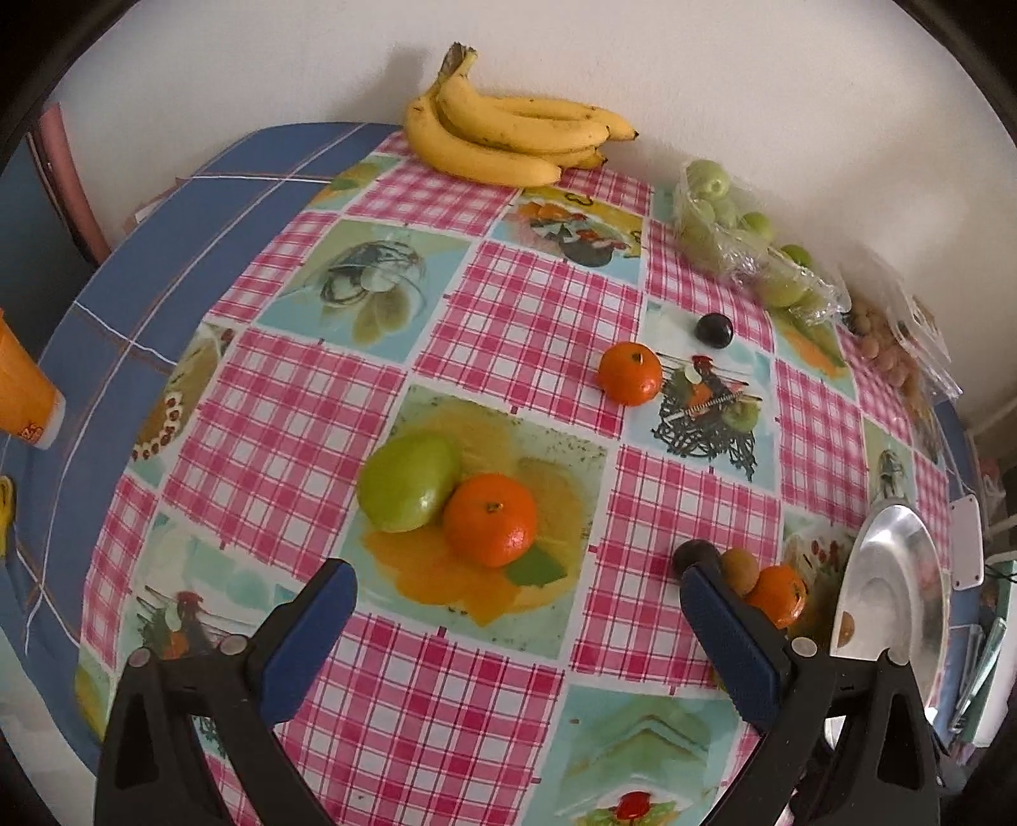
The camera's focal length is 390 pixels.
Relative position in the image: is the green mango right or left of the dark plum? left
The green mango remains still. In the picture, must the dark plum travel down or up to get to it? down
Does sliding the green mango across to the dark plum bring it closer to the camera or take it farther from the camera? farther
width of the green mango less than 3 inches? Yes
